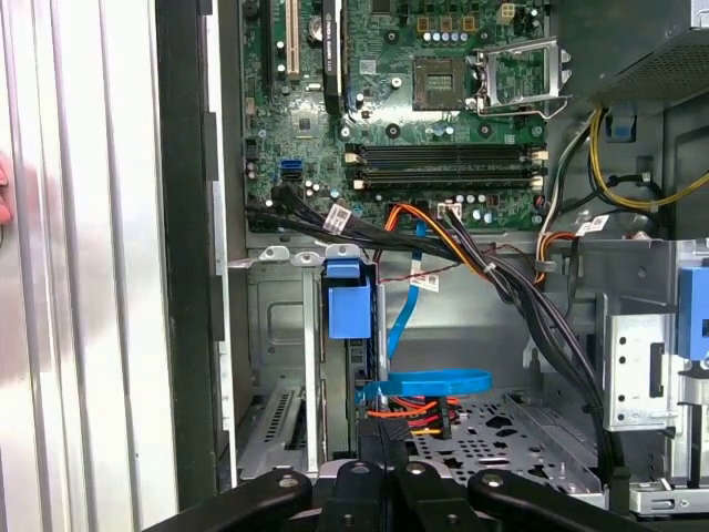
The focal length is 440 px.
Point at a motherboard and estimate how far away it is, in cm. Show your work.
Position in the image: (366, 116)
Edges: (245, 115), (542, 115)
Size in the image = 542 - 245 = 297 px
Real size ≈ 24.0 cm
Depth = focal length * real size / size in the image = 440 * 24.0 / 297 = 35.6 cm
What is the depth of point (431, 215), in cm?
31.7
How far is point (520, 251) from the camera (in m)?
0.367
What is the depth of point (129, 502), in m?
0.386
